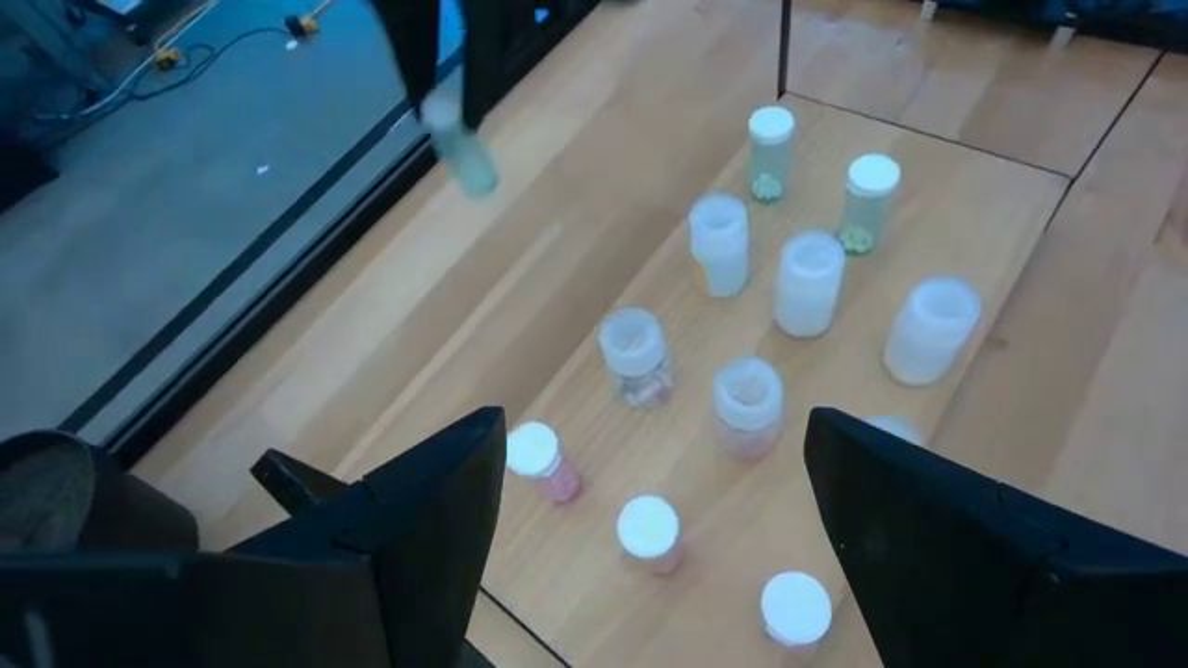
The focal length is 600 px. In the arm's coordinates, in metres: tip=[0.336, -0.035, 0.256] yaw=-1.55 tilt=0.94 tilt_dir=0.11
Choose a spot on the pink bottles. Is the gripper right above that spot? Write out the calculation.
Pink bottles: at (539, 457)
Going straight down, the gripper lands at: (677, 625)
Error right in the image ≈ -0.060 m
Error up in the image ≈ 0.066 m
Image right, in the arm's axes = (cos(yaw), sin(yaw)) = (cos(-1.55), sin(-1.55)) = (0.021, -1.000)
Image up, in the arm's axes = (-sin(yaw), cos(yaw)) = (1.000, 0.021)
Move = error right × image right + error up × image up = -0.060 × (0.021, -1.000) + 0.066 × (1.000, 0.021) = (0.065, 0.061) m
New position = tip + move = (0.336, -0.035) + (0.065, 0.061) = (0.401, 0.026) m
Length of the move = √(0.065² + 0.061²) = 0.089 m
Lined up (within 0.02 m)? 0.089 ≥ 0.02, so no
